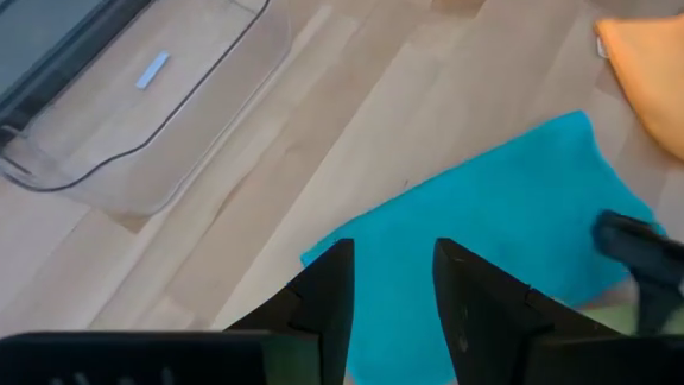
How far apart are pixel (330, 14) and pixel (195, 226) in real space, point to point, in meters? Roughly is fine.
Around 0.25 m, point to point.
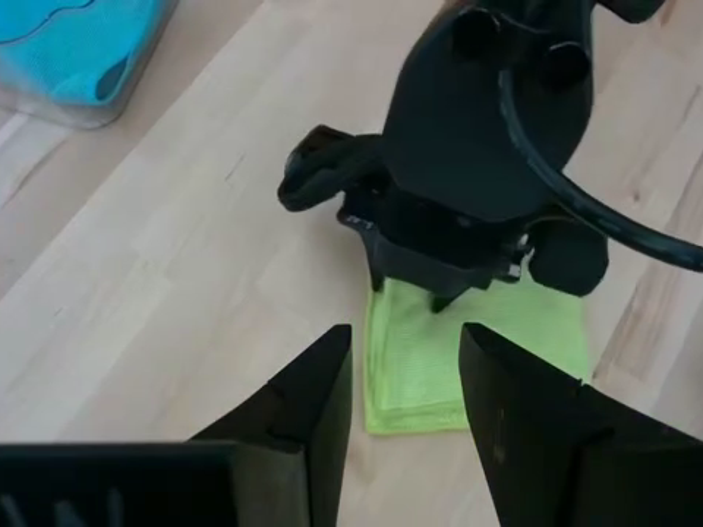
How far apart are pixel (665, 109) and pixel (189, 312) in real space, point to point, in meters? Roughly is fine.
Around 0.41 m, point to point.
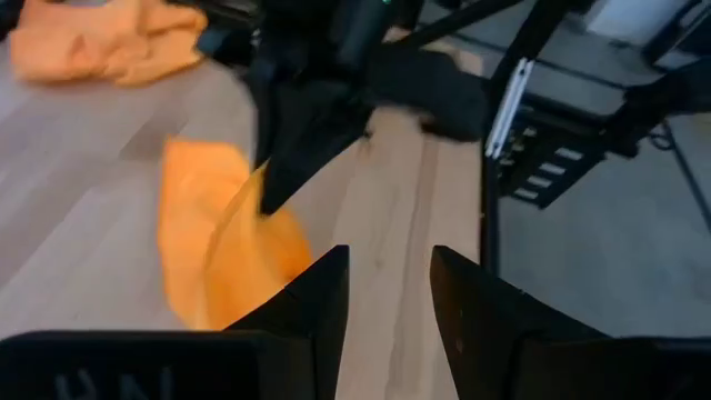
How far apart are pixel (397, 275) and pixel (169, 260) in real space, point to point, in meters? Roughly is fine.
Around 0.25 m, point to point.
